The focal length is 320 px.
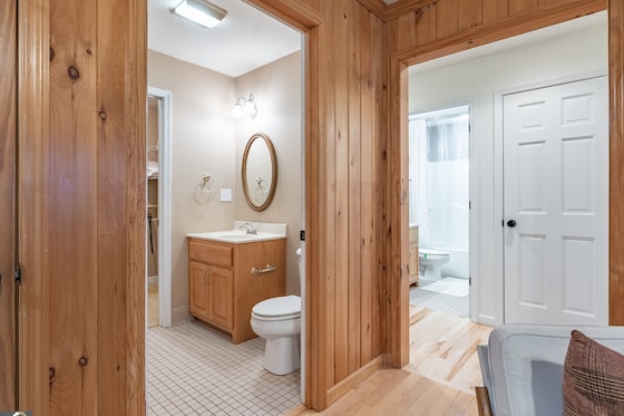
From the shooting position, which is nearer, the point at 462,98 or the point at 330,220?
the point at 330,220

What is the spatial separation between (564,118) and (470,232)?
1.21 m

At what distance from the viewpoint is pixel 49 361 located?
982 mm

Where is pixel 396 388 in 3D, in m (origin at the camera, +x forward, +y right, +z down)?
(2.01, 0.52, 1.11)

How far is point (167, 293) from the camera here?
303 cm

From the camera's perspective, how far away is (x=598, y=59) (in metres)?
2.43

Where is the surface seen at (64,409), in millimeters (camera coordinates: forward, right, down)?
(1013, -749, 608)

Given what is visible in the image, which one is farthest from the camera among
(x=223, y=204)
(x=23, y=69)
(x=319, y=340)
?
(x=223, y=204)

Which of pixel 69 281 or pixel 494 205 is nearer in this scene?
pixel 69 281

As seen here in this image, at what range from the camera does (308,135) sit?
1804 millimetres

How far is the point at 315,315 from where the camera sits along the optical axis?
1.80 m

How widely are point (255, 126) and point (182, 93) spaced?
2.46 ft

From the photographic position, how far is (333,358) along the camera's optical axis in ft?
6.27

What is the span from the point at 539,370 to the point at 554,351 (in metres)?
0.06

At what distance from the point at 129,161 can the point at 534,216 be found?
3.00 meters

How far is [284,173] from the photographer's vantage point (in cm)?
302

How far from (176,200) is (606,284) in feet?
11.9

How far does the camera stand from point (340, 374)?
196 centimetres

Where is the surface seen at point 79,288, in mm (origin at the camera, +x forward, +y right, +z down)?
(1031, -725, 249)

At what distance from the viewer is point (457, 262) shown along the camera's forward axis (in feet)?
15.9

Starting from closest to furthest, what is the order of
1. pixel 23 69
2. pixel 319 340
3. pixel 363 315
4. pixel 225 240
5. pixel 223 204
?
pixel 23 69 < pixel 319 340 < pixel 363 315 < pixel 225 240 < pixel 223 204

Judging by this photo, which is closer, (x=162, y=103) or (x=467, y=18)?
(x=467, y=18)

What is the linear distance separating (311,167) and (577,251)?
2.32 metres
